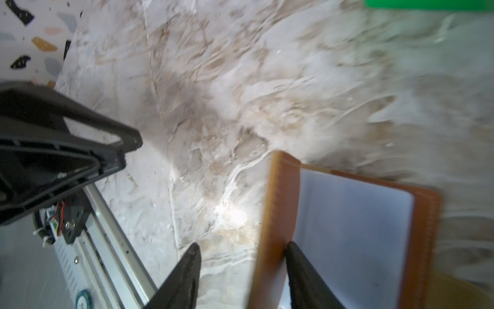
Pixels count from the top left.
Input: After going 40 mm forward, am I still short of the card holder at [353, 235]?
[1] No [2] Yes
Output: [1] No
Input: Does the card holder at [353, 235] lie on the left-hand or right-hand side of the gripper?
[1] right [2] left
Output: [1] right
